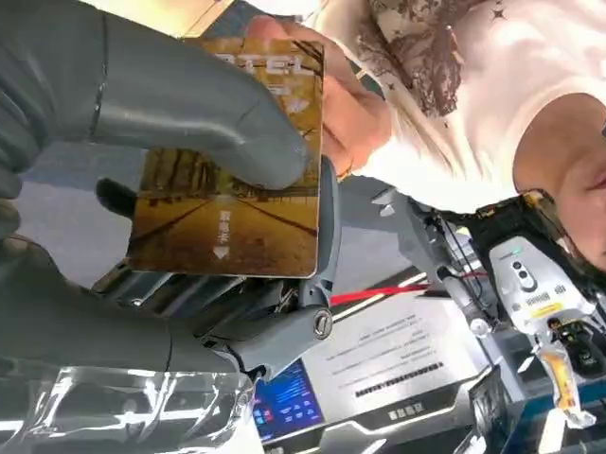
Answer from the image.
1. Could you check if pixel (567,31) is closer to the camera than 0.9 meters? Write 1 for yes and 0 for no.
1
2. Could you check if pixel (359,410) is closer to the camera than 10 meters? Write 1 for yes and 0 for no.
1
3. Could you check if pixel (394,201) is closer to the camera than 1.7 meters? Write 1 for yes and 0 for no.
0
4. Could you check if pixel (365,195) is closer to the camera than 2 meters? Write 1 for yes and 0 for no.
0
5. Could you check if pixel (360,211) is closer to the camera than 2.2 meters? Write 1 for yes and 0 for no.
0
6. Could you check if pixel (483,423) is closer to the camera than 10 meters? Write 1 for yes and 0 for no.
1
